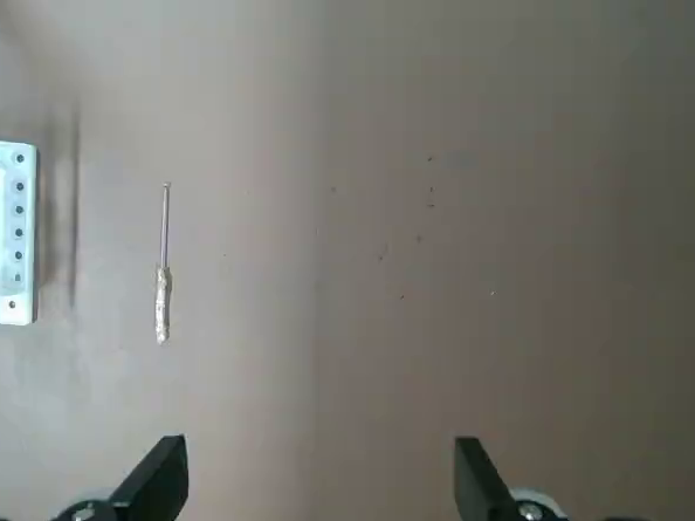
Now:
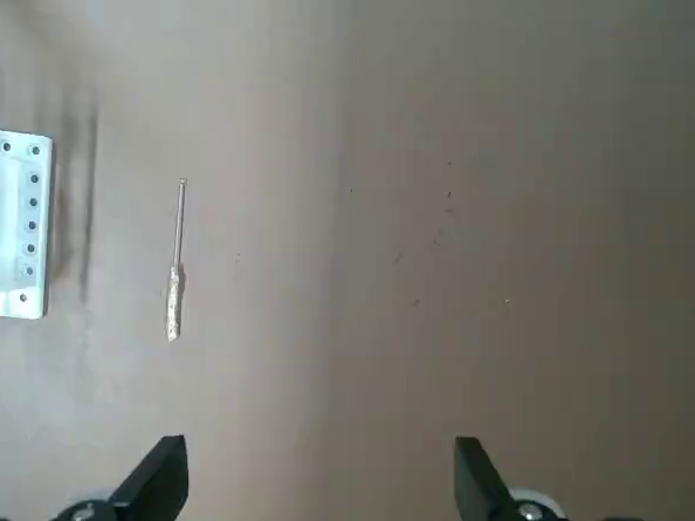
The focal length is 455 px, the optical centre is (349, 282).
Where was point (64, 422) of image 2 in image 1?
[57, 426]
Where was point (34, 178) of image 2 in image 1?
[20, 186]
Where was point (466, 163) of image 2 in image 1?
[447, 158]
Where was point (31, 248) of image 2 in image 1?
[18, 255]
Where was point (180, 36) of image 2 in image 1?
[160, 41]
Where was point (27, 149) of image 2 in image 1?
[12, 157]
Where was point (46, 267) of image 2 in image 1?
[34, 273]
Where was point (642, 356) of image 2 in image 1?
[629, 345]
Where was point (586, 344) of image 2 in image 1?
[573, 335]
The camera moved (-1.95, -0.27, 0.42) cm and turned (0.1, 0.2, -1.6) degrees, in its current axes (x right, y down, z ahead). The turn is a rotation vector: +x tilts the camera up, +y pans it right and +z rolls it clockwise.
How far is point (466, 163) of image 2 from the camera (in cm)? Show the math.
Match in image 1: (447, 158)
Lens distortion: small
Without the rotation = (447, 158) rotated by (-0.1, -0.2, 1.6) degrees = (449, 162)
Disparity in x = 449 - 466 = -17 px
Pixels from centre = 449 - 349 = 100 px
Depth = (focal length * move right - pixels from centre * move ahead) / disparity = (455 * (-1.95) - 100 * 0.42) / (-17) = (-887.25 - 42) / (-17) = -929.25 / (-17) = 54.7 cm
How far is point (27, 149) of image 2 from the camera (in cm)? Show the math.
Match in image 1: (12, 157)
Lens distortion: small
Without the rotation = (12, 157) rotated by (-0.1, -0.2, 1.6) degrees = (13, 148)
Disparity in x = 13 - 27 = -14 px
Pixels from centre = 13 - 349 = -336 px
Depth = (focal length * move right - pixels from centre * move ahead) / disparity = (455 * (-1.95) - (-336) * 0.42) / (-14) = (-887.25 - (-141.12)) / (-14) = -746.13 / (-14) = 53.3 cm
